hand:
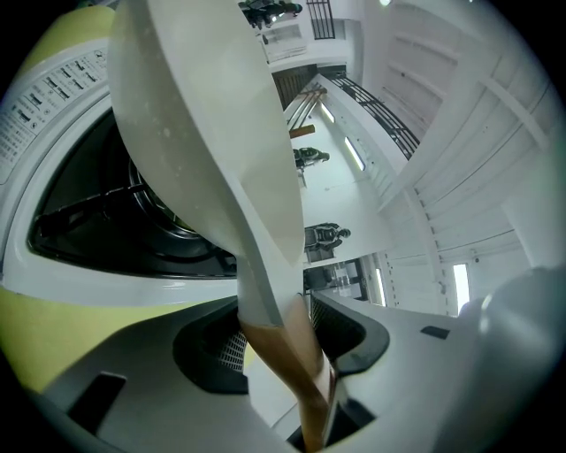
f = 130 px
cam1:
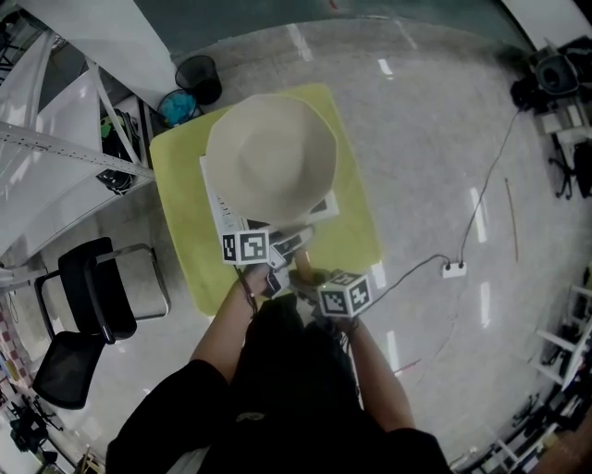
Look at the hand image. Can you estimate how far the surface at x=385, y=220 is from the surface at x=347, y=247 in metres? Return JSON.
{"result_m": 1.20}

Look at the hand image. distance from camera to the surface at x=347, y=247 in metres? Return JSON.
{"result_m": 2.97}

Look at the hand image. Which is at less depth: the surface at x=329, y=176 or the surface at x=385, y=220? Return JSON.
{"result": "surface at x=385, y=220"}

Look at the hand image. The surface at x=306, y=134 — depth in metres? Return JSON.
{"result_m": 2.62}

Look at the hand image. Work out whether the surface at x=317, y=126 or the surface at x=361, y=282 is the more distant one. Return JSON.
{"result": "surface at x=361, y=282"}

